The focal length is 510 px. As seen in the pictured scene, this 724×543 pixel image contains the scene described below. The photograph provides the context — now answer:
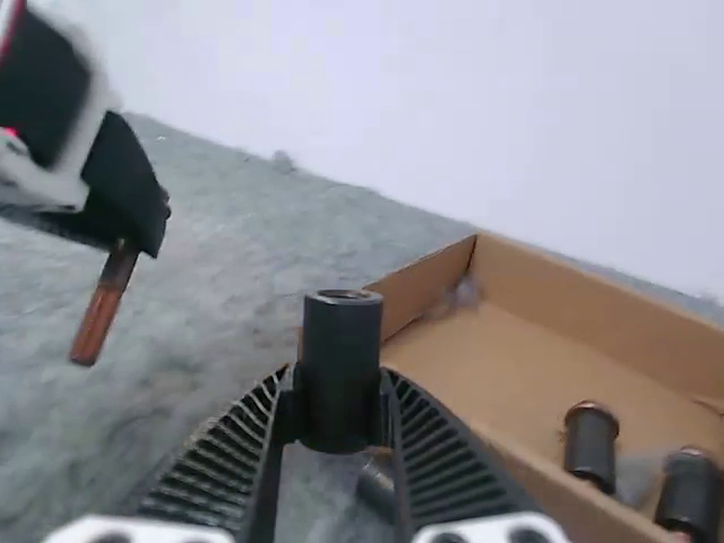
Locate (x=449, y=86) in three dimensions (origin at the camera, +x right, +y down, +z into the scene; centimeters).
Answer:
(6.4, -15.6, 42.8)

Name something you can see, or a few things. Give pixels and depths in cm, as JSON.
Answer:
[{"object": "dark sleeve", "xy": [341, 341], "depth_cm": 11.4}]

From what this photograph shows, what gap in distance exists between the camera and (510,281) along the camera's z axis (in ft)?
1.015

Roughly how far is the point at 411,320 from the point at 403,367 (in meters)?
0.039

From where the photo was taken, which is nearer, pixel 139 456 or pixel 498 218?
pixel 139 456

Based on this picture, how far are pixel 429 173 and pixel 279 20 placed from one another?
20.9 centimetres

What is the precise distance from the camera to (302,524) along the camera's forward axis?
0.561ft

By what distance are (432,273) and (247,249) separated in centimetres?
14.1

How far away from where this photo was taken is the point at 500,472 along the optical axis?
3.40 inches

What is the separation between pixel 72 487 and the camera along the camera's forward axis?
173 millimetres

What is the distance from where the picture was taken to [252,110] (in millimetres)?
547

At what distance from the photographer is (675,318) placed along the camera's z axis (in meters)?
0.257

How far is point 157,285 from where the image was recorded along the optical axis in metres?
0.296

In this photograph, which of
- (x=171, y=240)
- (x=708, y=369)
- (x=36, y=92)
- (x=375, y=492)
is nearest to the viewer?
(x=36, y=92)

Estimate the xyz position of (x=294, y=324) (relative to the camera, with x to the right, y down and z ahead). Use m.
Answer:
(-0.043, 0.028, 0.279)

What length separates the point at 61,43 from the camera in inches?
4.58

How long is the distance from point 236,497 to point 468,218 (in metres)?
0.403

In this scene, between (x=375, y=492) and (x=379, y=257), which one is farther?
(x=379, y=257)
